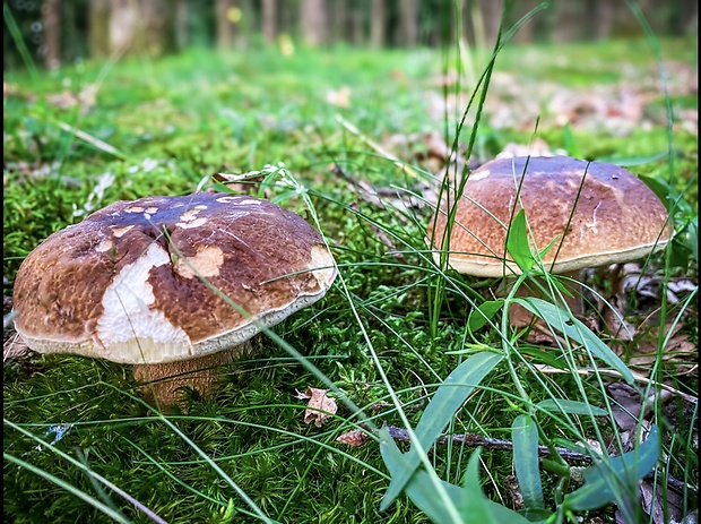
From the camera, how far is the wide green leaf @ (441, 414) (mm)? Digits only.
265
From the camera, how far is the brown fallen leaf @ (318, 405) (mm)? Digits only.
357
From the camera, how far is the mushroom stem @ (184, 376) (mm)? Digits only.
357
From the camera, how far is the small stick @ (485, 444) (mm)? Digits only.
318
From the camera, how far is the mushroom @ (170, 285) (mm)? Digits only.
309
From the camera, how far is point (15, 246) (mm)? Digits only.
442
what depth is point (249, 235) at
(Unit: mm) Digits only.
330
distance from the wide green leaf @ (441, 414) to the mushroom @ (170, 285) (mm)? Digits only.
123
